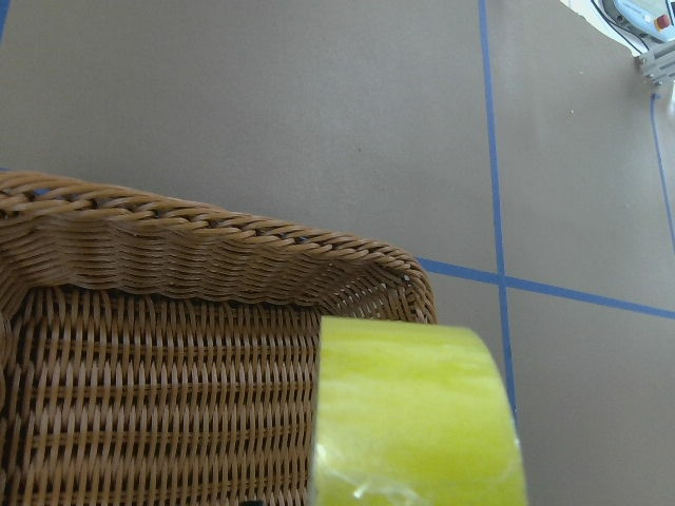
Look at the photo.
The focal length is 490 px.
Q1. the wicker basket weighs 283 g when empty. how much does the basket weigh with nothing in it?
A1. the empty basket weighs 283 g.

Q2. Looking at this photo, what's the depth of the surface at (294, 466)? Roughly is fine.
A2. Around 28 cm

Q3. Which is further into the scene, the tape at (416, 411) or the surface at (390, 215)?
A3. The surface at (390, 215)

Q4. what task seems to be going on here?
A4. it looks like a yellow-green object is being moved into or out of a basket.

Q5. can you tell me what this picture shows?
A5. a blurry yellow-green object close to the camera, over a brown woven basket on a grey-brown surface marked with blue lines.

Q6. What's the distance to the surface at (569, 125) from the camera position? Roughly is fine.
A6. Around 58 cm

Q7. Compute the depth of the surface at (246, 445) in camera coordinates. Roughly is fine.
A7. Around 27 cm

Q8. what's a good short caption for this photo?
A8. wicker basket on a blue-lined surface

